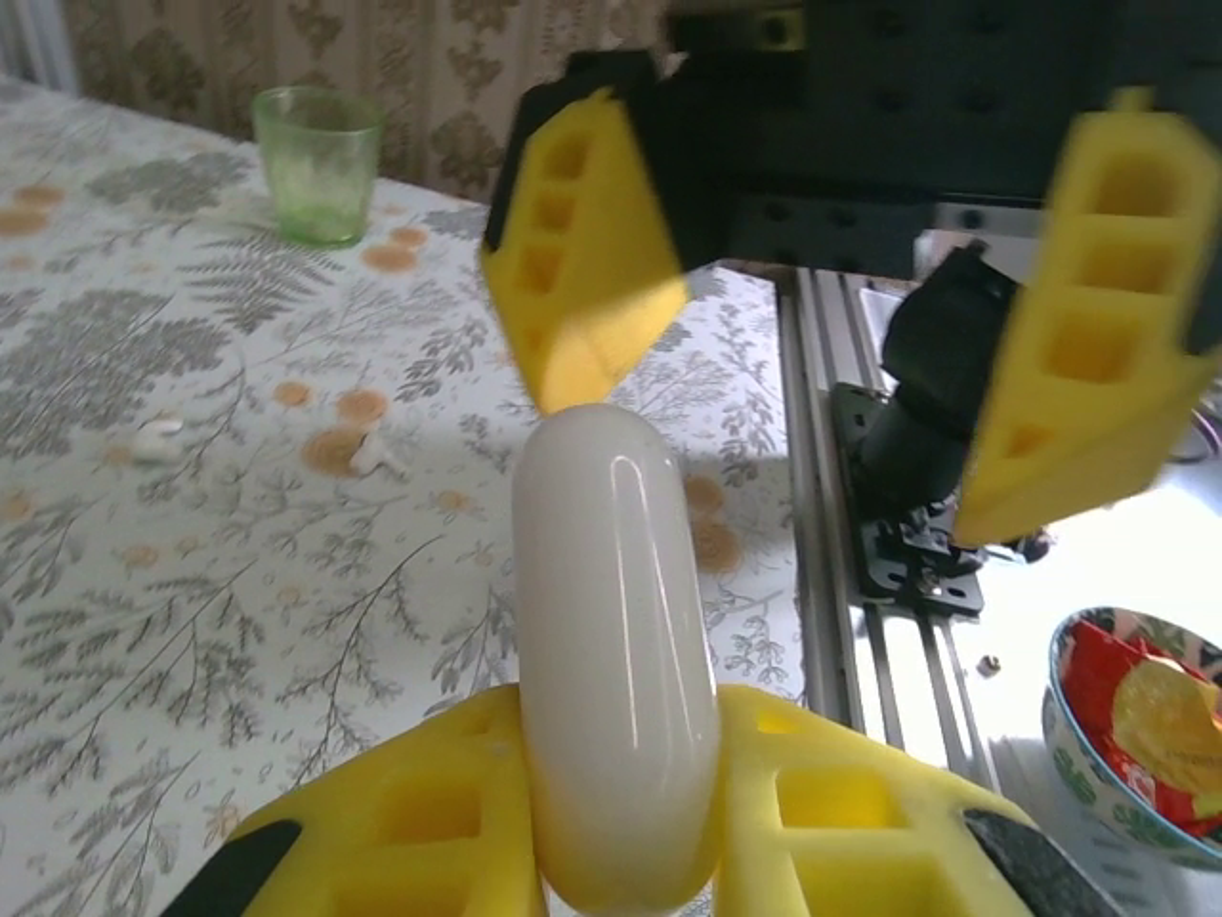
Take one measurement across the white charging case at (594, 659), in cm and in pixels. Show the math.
Physical size ≈ 2.0 cm
Edges: (519, 665), (708, 650)
Apparent size = sqrt((708 - 519)^2 + (665 - 650)^2) = 190 px
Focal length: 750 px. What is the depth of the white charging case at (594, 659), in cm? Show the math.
Distance from the camera = focal length * physical size / apparent size = 750 * 2.0 / 190 = 7.9 cm
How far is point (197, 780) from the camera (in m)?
0.263
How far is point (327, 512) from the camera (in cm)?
36.6
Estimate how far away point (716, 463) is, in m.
0.462
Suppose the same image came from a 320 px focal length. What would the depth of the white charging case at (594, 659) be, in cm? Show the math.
Distance from the camera = focal length * physical size / apparent size = 320 * 2.0 / 190 = 3.4 cm
